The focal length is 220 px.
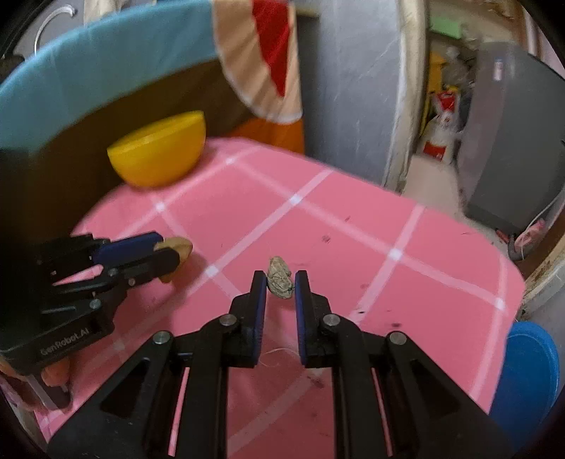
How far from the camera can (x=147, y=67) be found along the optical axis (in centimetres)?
19.1

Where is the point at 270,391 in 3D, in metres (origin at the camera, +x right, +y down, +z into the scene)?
(-0.005, 0.097, 0.099)

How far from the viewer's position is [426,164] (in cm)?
106.4

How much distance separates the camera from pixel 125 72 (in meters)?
0.170

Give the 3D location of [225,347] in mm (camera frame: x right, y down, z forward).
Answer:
(-18, 43, 65)

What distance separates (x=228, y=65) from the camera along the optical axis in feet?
0.936

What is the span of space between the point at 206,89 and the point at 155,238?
0.277 meters

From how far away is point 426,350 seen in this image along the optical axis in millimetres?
95

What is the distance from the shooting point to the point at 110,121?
0.200 m

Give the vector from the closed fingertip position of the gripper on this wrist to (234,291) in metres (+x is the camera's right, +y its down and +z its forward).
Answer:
(-0.033, 0.012, 0.021)

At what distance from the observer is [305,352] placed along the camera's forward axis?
0.066 metres

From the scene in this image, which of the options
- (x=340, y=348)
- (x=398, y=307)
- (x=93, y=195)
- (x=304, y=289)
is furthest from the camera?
(x=93, y=195)

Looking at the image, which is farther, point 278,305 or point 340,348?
point 278,305

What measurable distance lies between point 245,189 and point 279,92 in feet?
0.937

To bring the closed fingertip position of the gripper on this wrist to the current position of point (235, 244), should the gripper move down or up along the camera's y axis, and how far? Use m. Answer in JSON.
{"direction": "up", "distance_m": 0.020}

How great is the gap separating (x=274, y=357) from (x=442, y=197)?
1143mm

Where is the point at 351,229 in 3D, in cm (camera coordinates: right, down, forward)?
(6.2, 0.4, 17.8)

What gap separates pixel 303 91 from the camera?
53.8 cm

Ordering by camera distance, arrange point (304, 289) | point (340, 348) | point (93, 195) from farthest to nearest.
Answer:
point (93, 195)
point (304, 289)
point (340, 348)

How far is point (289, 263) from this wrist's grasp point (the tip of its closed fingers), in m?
0.035

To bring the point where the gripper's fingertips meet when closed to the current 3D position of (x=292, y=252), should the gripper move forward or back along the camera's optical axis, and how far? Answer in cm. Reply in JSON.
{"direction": "forward", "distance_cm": 4.0}

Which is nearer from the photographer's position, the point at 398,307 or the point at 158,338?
the point at 158,338

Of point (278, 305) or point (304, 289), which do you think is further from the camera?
point (278, 305)

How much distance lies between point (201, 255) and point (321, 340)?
0.134m

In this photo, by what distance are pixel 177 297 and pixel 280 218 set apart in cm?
11.2

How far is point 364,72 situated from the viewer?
1.320ft

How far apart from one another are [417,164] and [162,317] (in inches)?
53.69
